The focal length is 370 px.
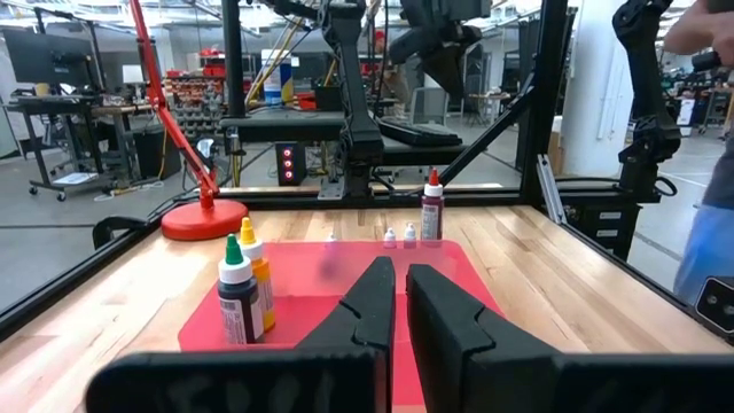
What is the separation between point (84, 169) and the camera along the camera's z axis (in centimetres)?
370.1

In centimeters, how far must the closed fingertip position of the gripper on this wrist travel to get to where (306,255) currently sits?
35.0

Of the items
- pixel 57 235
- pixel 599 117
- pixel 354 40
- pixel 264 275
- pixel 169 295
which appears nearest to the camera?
pixel 264 275

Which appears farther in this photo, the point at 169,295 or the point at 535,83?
the point at 535,83

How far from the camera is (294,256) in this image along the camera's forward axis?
1.469ft

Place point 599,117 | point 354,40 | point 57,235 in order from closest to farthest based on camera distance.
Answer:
point 354,40 → point 57,235 → point 599,117

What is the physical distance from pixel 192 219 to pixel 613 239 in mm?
919

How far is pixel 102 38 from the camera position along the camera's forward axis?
3748 mm

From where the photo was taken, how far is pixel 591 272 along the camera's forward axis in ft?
1.726

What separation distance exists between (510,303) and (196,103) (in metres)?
3.819

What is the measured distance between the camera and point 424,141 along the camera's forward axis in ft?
3.589

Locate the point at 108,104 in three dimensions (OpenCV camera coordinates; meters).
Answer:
(-2.555, -1.028, 3.586)

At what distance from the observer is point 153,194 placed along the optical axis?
3.457m

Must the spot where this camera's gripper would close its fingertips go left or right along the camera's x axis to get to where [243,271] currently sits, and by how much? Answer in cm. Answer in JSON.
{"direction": "left", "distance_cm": 12.6}

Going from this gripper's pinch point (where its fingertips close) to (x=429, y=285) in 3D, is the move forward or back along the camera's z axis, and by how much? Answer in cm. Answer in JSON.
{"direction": "back", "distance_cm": 2.4}

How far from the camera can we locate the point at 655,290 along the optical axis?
481 mm

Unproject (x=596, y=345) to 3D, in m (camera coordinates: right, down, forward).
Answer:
(0.235, 0.141, 0.381)

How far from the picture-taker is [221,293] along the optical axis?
1.124 feet

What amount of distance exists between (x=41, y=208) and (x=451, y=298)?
13.693 ft

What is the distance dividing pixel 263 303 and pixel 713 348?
0.463m

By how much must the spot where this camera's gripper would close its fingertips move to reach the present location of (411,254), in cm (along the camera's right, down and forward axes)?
(3.9, 3.3, 33.4)

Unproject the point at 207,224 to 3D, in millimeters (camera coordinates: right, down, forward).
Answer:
(-296, 25, 672)

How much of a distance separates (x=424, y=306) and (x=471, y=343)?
0.82 inches

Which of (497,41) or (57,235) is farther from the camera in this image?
(497,41)

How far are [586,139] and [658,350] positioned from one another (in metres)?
3.794

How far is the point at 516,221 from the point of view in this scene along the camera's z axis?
0.714 m

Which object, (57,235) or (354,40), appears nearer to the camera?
(354,40)
